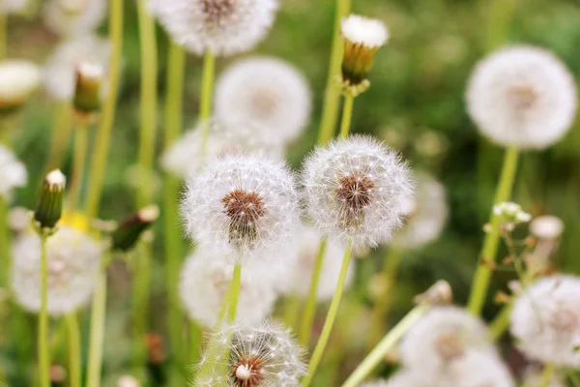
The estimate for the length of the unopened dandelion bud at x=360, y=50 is 1 inch.
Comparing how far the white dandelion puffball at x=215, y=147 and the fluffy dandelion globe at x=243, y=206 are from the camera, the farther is the white dandelion puffball.
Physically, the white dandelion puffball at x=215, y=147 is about 2 inches in length.
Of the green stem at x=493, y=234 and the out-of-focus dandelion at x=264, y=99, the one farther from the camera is the out-of-focus dandelion.
